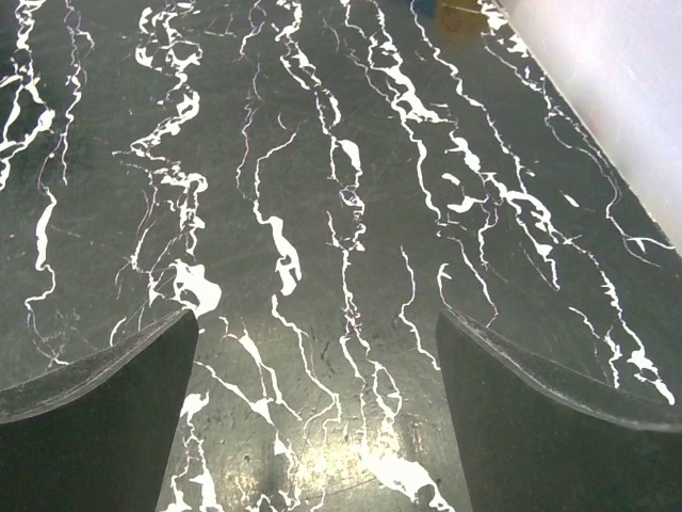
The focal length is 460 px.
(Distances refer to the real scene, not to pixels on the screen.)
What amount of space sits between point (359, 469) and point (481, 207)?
0.16 meters

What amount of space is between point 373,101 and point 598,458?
0.29 meters

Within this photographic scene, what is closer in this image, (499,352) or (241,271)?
(499,352)

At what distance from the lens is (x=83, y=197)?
28.7cm

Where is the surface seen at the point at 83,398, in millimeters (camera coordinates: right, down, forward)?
(-45, 25, 77)

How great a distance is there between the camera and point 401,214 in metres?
0.27

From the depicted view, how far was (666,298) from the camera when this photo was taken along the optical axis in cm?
24.0

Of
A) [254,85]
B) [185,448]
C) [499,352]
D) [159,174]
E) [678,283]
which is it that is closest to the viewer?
[499,352]

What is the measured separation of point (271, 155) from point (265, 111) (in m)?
0.04

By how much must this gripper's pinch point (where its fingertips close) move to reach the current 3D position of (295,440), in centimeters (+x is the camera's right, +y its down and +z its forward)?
(-1.3, 6.3, 6.2)

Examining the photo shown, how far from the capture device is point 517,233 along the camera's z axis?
26.3cm

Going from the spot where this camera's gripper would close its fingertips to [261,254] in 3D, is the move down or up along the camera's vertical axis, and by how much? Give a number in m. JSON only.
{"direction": "up", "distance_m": 0.022}

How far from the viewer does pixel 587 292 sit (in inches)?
9.58

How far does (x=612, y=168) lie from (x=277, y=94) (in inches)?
8.75

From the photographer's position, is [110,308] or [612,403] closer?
[612,403]

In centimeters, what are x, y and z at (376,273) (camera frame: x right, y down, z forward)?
(1.9, 1.0, 25.3)

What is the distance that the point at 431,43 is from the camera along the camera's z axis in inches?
13.73

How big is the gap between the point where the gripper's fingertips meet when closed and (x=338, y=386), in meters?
0.09

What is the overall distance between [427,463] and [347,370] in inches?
2.15

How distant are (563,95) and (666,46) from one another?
61 mm

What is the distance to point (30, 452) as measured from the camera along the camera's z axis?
63mm

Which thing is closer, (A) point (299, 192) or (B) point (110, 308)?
(B) point (110, 308)

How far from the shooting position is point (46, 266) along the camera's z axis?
10.31 inches

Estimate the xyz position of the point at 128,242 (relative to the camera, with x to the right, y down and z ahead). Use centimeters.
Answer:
(-12.7, -0.8, 26.9)

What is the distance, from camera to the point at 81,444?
0.08m

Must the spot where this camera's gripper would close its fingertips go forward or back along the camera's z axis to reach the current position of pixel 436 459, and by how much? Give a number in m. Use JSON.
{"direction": "forward", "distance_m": 0.057}

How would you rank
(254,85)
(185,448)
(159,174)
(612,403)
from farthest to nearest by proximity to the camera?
(254,85) → (159,174) → (185,448) → (612,403)
